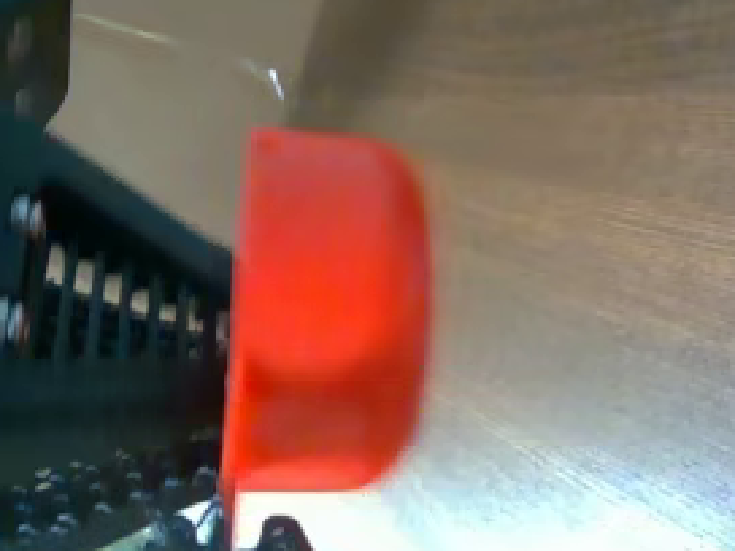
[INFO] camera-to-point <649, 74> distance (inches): 15.5
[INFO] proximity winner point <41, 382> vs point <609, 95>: point <41, 382>
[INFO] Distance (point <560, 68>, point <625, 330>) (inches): 5.9
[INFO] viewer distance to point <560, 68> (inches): 17.9
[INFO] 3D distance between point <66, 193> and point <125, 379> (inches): 1.3
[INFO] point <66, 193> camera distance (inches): 5.3
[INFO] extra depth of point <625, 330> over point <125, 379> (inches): 9.8
